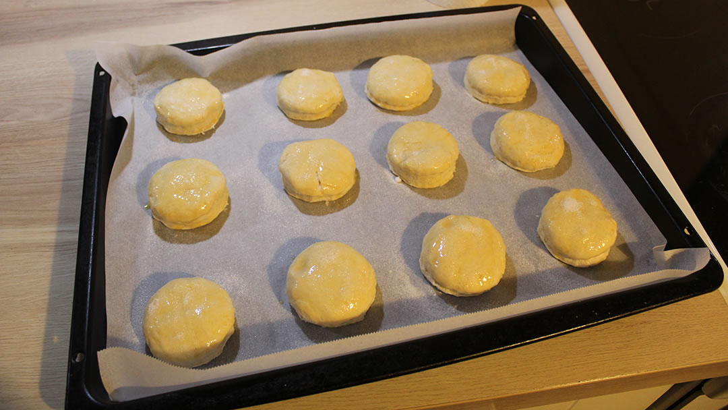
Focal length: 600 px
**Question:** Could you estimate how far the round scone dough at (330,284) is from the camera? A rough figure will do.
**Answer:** roughly 38cm

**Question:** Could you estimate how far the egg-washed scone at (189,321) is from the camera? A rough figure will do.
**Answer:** roughly 37cm

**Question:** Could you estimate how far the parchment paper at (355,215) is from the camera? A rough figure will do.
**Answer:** roughly 43cm

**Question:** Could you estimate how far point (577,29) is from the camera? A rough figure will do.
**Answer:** roughly 54cm

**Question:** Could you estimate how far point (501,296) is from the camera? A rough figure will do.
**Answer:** roughly 40cm

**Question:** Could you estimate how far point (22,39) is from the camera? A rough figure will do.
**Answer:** roughly 51cm

